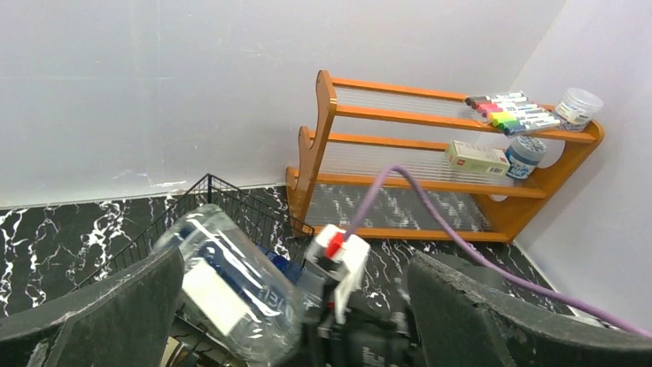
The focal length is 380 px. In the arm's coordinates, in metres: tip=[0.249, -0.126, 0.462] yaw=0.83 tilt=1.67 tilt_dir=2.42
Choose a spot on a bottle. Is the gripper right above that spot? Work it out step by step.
Bottle: at (252, 316)
Spot straight below the gripper: below the picture
Gap right in the picture ~ 0.003 m
Gap up in the picture ~ 0.112 m
Picture right, in the arm's axes = (cos(yaw), sin(yaw)) = (cos(0.83), sin(0.83)) = (0.675, 0.738)
Picture up, in the arm's axes = (-sin(yaw), cos(yaw)) = (-0.738, 0.675)
Move = gap right * picture right + gap up * picture up = 0.003 * (0.675, 0.738) + 0.112 * (-0.738, 0.675) = (-0.081, 0.078) m
New position = tip + move = (0.249, -0.126) + (-0.081, 0.078) = (0.168, -0.048) m
Length of the move = sqrt((-0.081)**2 + 0.078**2) = 0.112 m
Lined up (within 0.02 m)? 0.112 >= 0.02, so no
